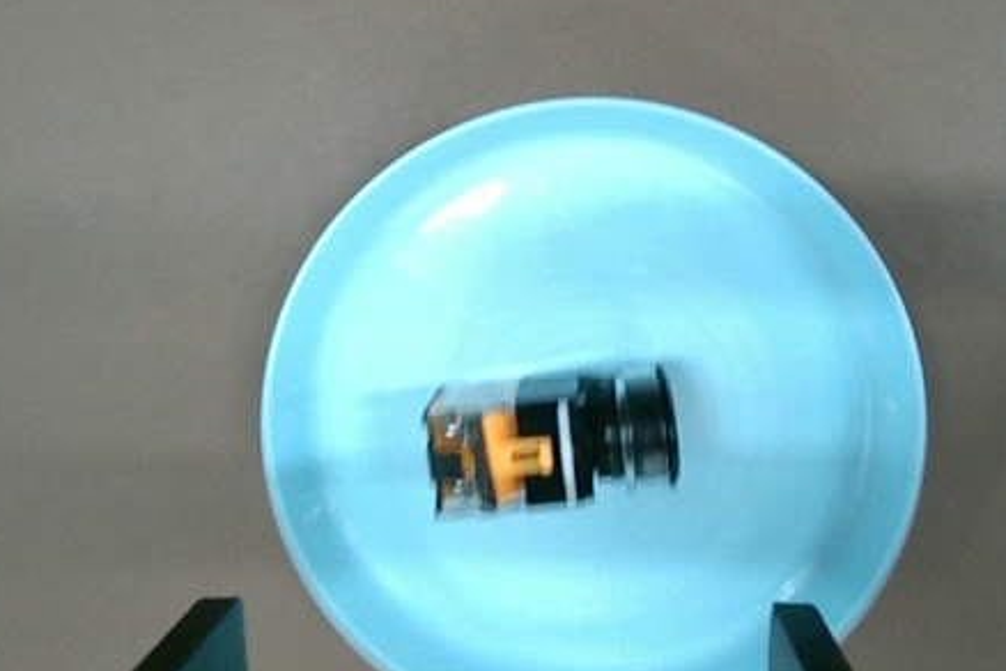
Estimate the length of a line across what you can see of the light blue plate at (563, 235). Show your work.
Real size ≈ 18.5 cm
Edges: (337, 627), (844, 213)
Apparent size = √((844 - 337)² + (627 - 213)²) = 655 px
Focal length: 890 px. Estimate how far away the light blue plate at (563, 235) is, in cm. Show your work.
Distance = focal length · real size / apparent size = 890 · 18.5 / 655 = 25.1 cm
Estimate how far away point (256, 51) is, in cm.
25.6
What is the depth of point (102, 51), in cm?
25.8
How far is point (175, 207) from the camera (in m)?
0.264
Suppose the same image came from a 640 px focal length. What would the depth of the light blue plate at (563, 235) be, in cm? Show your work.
Distance = focal length · real size / apparent size = 640 · 18.5 / 655 = 18.1 cm
